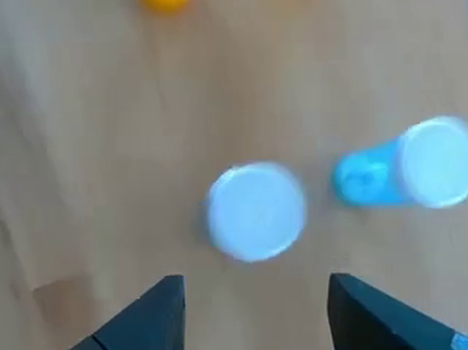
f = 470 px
**Question:** Relative to the photo, should the shelf board at (356, 67) be pushed down or up so it arrives at the blue bottle at (407, 169)?
**Answer:** Down.

**Question:** to bring the white-capped bottle at (257, 212) to the shelf board at (356, 67), closer to camera or farther from camera?
**Answer:** Farther.

**Question:** To move the blue bottle at (407, 169) onto the spot where the white-capped bottle at (257, 212) is, which way and how far in camera left/right, up/down and forward/back?
**Answer:** Left 0.045 meters, then down 0.013 meters, then back 0.007 meters.

